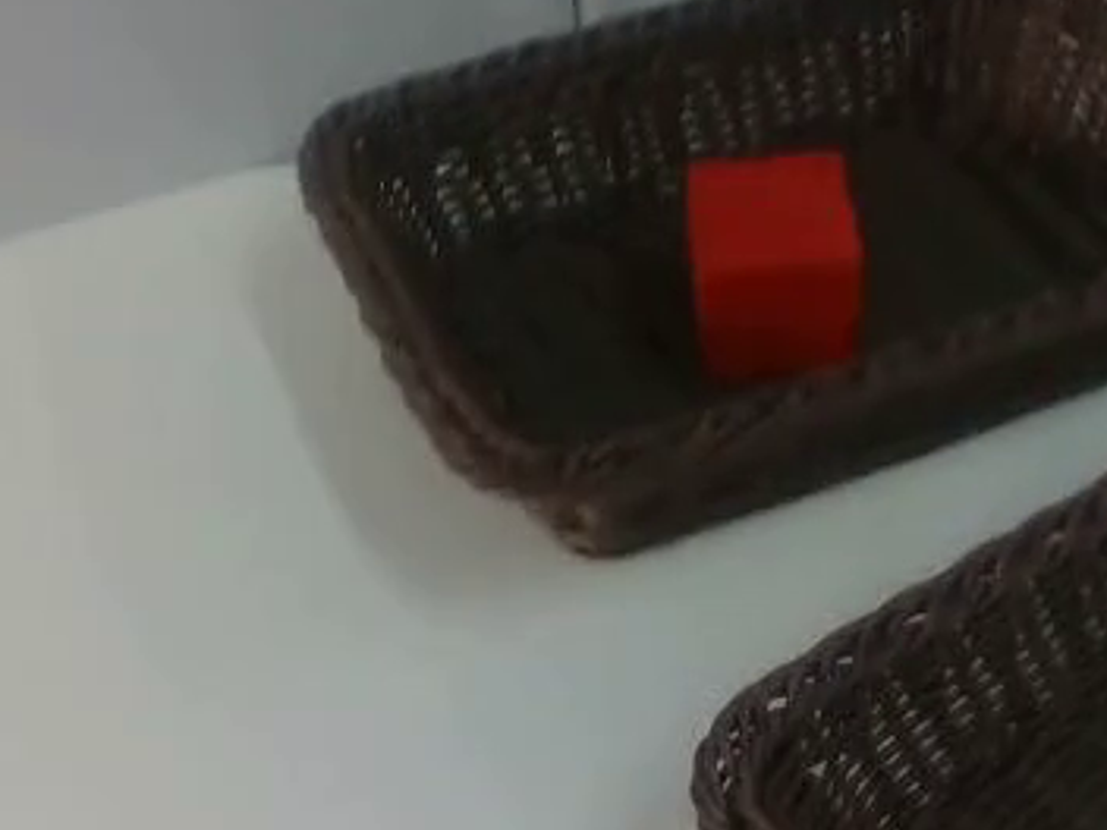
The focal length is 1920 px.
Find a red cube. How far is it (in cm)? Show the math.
Position in the image: (778, 256)
Opposite edges: (691, 273), (861, 259)
Size in pixels = √((861 - 691)² + (273 - 259)²) = 171 px
Actual size ≈ 5.1 cm
Distance from the camera = focal length · actual size / size in pixels = 1920 · 5.1 / 171 = 57.3 cm
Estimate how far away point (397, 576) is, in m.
0.584
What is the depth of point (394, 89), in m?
0.629
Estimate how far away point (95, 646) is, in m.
0.569
